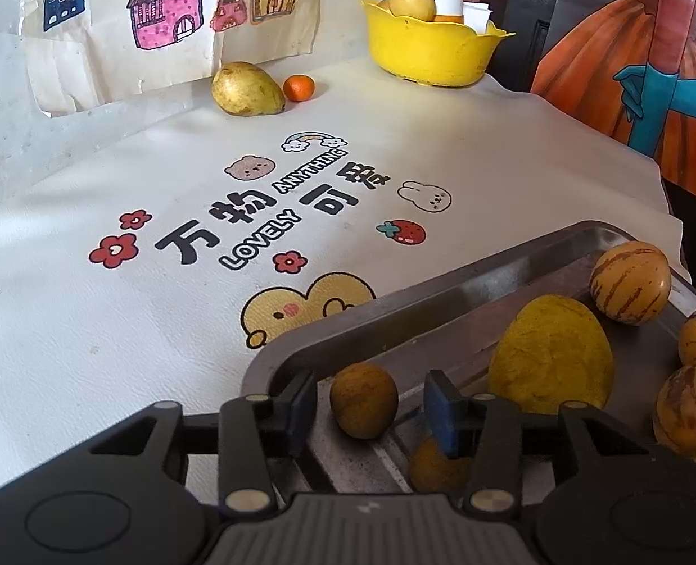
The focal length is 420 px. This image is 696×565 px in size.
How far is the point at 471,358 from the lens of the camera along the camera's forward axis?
0.632ft

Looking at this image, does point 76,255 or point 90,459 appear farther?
point 76,255

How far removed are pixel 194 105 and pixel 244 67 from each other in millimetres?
67

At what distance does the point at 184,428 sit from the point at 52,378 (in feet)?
0.376

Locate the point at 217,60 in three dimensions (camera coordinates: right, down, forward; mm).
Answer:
(-129, -213, 348)

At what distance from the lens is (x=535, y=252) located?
0.240 metres

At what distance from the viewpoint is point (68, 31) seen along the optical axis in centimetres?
21.4

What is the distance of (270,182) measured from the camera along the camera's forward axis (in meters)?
0.285

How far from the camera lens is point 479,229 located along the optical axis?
27.8 centimetres

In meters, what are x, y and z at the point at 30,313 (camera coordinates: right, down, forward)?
(-0.168, 0.017, 0.173)

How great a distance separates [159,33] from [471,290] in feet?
1.057

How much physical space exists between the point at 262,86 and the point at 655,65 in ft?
2.455

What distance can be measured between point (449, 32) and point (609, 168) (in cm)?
25.1

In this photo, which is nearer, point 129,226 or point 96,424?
point 96,424

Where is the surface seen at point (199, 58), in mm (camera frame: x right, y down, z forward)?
(-141, -208, 332)

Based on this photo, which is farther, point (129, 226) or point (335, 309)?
point (129, 226)

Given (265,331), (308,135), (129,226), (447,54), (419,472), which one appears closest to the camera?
(419,472)

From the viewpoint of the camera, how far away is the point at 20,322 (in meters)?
0.168

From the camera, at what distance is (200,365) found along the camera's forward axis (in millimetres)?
172

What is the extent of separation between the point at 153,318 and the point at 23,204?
0.547 ft

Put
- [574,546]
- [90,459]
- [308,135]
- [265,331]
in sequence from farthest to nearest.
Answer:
1. [308,135]
2. [265,331]
3. [90,459]
4. [574,546]

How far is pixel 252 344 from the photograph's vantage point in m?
0.185

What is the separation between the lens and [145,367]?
0.167 meters
